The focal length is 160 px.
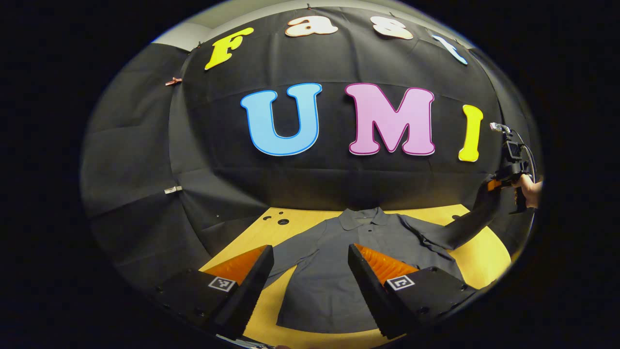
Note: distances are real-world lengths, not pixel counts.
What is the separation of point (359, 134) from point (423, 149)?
0.876 ft

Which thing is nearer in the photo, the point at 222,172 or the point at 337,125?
the point at 337,125

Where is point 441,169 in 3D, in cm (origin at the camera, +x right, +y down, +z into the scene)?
(57.2, -4.5, 49.3)

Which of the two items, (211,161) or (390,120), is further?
(211,161)

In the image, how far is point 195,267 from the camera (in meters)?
0.55

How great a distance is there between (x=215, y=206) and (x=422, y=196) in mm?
1030

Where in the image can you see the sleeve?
(460, 227)

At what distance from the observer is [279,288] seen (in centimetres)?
31.1

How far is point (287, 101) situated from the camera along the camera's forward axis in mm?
522

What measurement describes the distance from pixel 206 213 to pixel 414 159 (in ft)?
3.36

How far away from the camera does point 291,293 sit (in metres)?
0.29

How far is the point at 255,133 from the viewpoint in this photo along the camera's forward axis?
0.59 m

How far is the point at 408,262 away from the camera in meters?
0.32

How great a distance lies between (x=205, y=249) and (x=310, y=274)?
2.190 feet

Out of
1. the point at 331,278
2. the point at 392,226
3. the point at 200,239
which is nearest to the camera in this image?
the point at 331,278

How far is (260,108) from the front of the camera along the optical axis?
0.55 meters

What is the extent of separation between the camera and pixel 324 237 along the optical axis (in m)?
0.53

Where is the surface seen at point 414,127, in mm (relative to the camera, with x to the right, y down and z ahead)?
(384, -215, 443)
